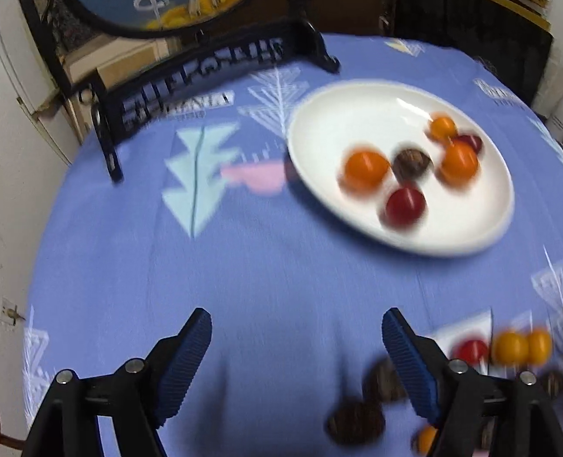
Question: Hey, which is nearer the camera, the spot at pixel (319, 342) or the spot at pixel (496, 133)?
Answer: the spot at pixel (319, 342)

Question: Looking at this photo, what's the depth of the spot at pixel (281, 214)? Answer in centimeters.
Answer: approximately 24.6 centimeters

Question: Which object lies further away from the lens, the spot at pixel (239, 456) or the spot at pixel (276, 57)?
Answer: the spot at pixel (276, 57)

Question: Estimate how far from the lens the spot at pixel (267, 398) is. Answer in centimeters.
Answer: approximately 16.6 centimeters

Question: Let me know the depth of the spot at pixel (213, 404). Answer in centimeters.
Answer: approximately 16.5 centimeters

